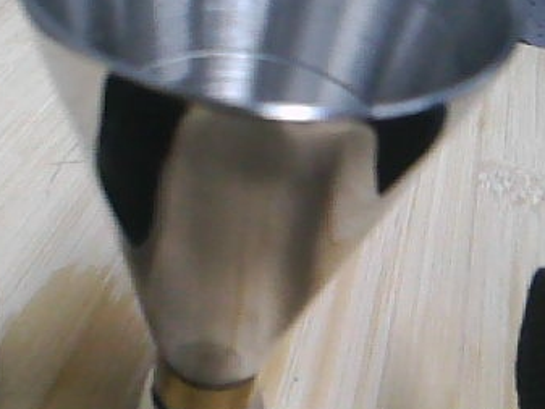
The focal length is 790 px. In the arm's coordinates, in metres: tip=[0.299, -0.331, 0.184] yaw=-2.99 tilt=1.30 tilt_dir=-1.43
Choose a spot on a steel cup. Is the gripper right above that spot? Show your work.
Steel cup: pixel (249, 107)
Where the gripper would land: (250, 390)
Error right in the image: about -0.006 m
Error up in the image: about -0.027 m (measured parallel to the ground, though from here the point appears above the landing spot)
Image right, in the arm's axes = (cos(yaw), sin(yaw)) = (cos(-2.99), sin(-2.99)) = (-0.989, -0.151)
Image up, in the arm's axes = (-sin(yaw), cos(yaw)) = (0.151, -0.989)
Move = error right * image right + error up * image up = -0.006 * (-0.989, -0.151) + (-0.027) * (0.151, -0.989) = (0.002, 0.028) m
New position = tip + move = (0.299, -0.331) + (0.002, 0.028) = (0.301, -0.303) m
Distance to move = sqrt(0.002^2 + 0.028^2) = 0.028 m
Lined up (within 0.02 m)? 0.028 >= 0.02, so no
